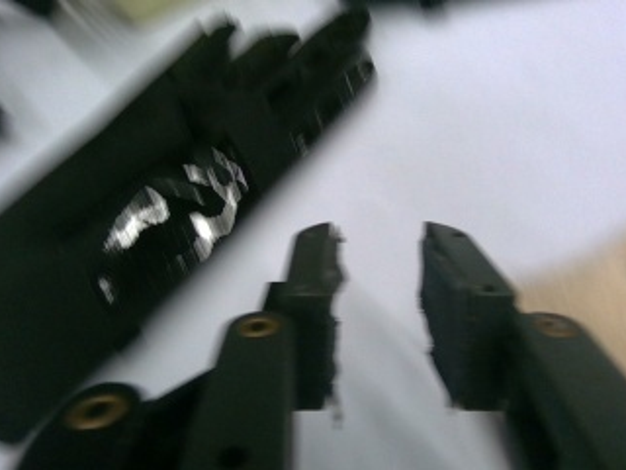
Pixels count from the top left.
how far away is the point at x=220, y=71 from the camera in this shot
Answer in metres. 0.203 metres from the camera.
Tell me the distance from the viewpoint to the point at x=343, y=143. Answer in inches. I'd estimate 7.2 inches.
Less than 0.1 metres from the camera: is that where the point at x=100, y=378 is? No
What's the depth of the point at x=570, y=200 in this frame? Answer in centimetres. Estimated at 15.5 centimetres.
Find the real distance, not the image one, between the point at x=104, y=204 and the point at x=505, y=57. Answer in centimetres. It's about 18.5 centimetres.
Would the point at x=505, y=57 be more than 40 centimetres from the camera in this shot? No
